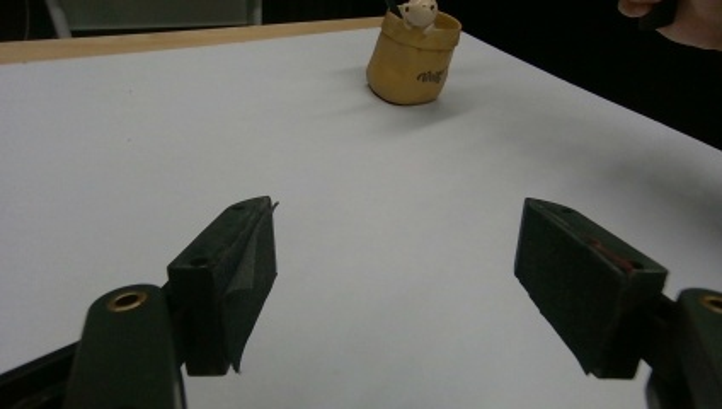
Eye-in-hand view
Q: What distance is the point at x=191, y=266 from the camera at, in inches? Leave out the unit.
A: 2.6
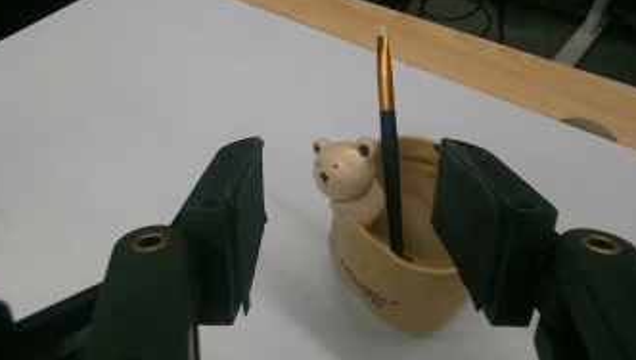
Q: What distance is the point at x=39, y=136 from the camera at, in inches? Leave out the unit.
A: 13.8
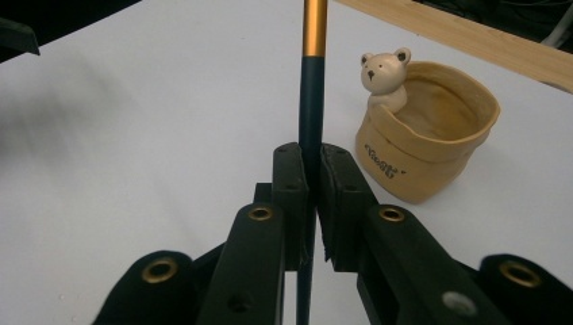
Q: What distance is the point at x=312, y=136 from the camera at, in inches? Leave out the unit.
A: 3.4
